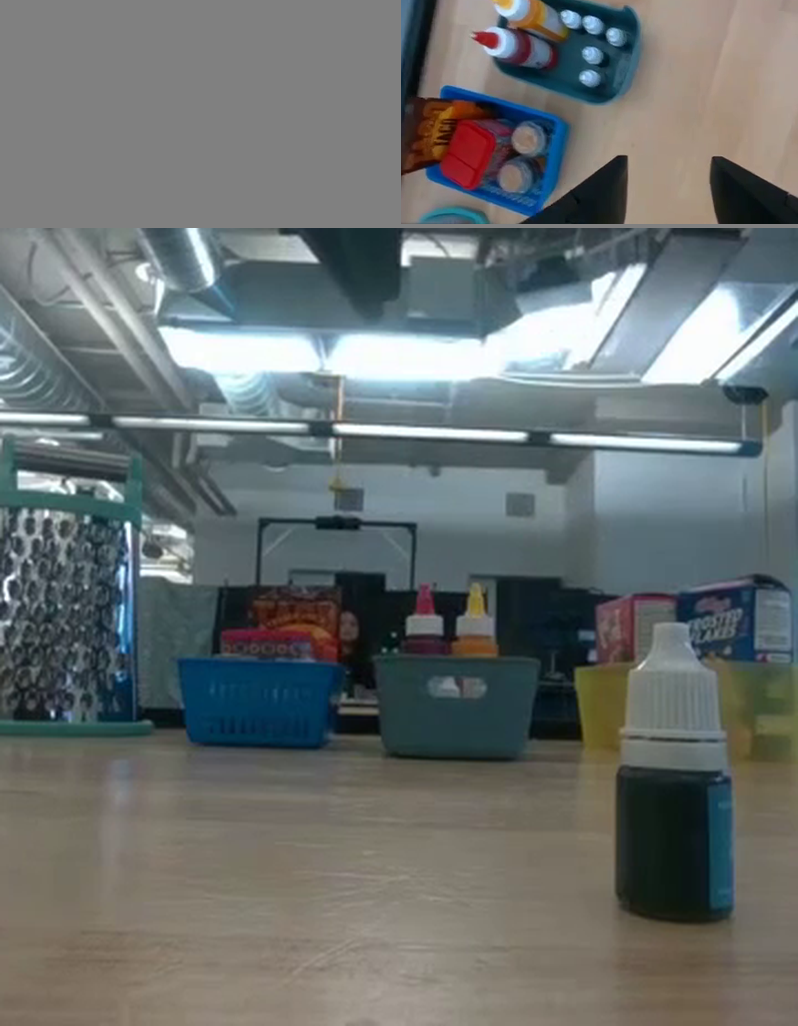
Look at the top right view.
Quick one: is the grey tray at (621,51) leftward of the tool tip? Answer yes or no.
Yes
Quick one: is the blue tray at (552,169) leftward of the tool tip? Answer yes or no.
Yes
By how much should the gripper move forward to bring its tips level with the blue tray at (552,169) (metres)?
About 0.191 m
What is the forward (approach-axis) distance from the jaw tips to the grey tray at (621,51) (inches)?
About 10.0 in
